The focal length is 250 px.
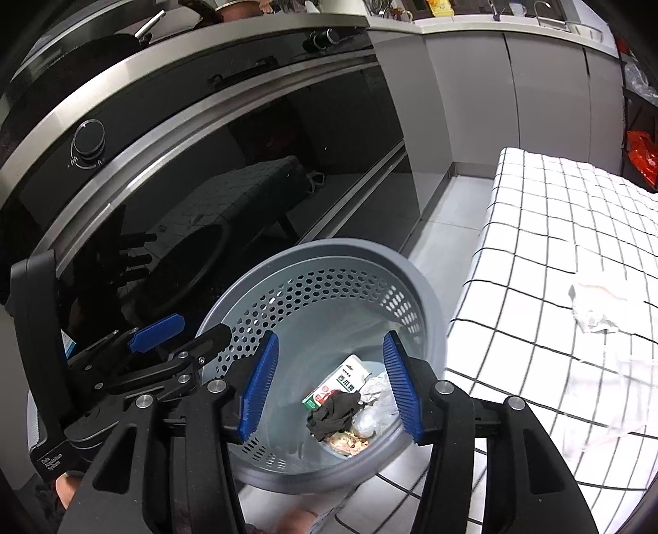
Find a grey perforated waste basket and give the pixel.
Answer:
(329, 248)

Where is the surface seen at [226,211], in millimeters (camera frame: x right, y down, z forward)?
(-150, -100, 336)

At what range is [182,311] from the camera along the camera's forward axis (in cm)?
32.6

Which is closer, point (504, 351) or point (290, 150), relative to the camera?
point (504, 351)

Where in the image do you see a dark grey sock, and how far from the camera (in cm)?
(333, 415), 34.6 cm

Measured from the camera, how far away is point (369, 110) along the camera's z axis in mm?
508

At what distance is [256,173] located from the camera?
0.353m

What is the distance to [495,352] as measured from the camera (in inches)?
6.41

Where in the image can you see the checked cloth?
(554, 229)

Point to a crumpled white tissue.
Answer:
[592,304]

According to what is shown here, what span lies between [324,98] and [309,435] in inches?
24.42

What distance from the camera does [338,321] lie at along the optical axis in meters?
0.374

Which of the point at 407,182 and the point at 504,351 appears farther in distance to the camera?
the point at 407,182

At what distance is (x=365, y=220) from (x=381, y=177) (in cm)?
12.8

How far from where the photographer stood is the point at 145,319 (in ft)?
0.922

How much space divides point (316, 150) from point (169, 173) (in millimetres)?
270

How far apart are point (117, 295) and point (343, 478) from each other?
0.328 meters

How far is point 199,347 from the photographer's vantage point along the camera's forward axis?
14.6 centimetres

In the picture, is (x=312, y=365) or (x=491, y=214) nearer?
(x=491, y=214)

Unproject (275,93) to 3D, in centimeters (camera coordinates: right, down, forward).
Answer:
(-8.9, -30.7, 32.3)

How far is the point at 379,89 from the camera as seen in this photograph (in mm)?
511
